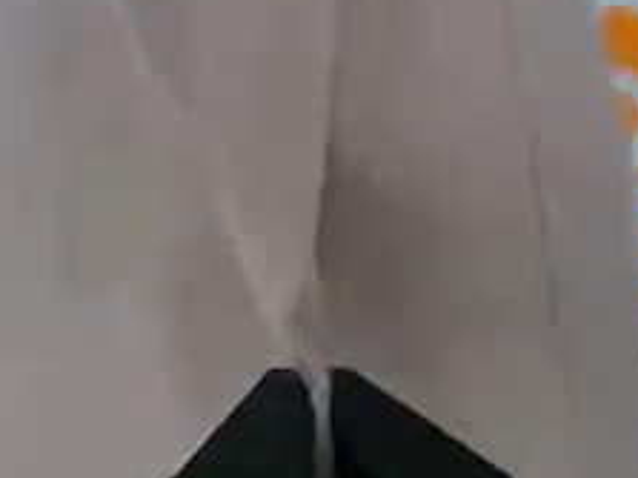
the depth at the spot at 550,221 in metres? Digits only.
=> 0.164
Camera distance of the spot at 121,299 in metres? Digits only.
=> 0.181
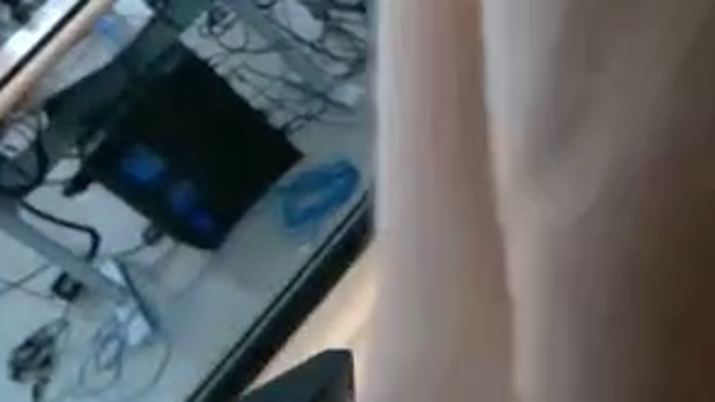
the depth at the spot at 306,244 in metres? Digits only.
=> 2.417
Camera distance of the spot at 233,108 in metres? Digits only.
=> 2.725
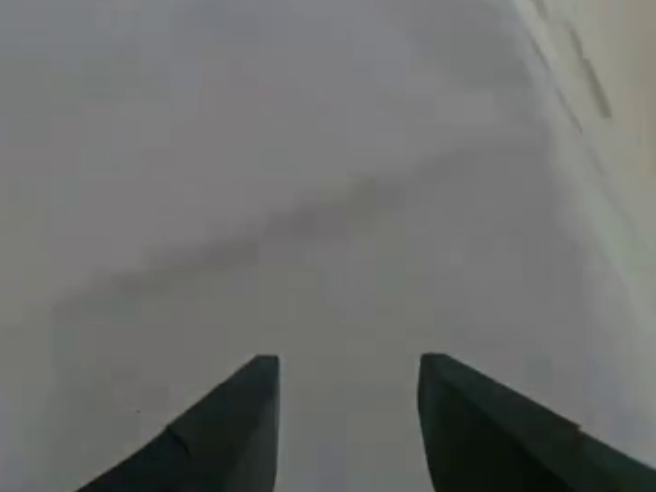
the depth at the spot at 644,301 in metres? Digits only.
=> 0.161
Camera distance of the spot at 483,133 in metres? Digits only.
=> 0.151
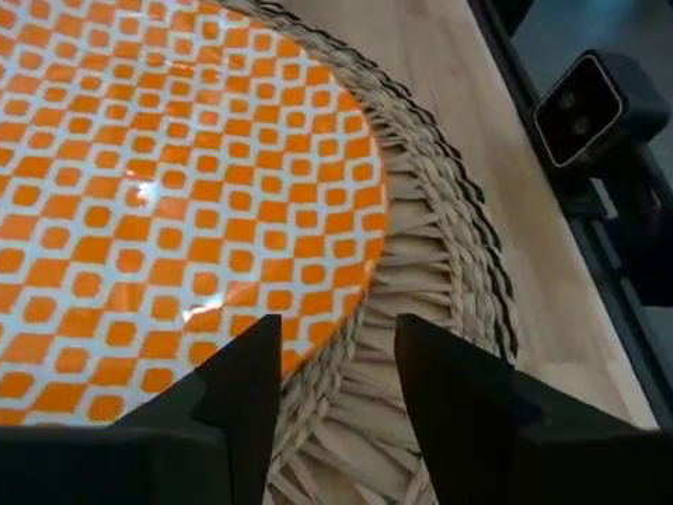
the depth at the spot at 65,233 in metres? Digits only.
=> 0.161
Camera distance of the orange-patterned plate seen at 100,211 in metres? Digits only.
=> 0.169
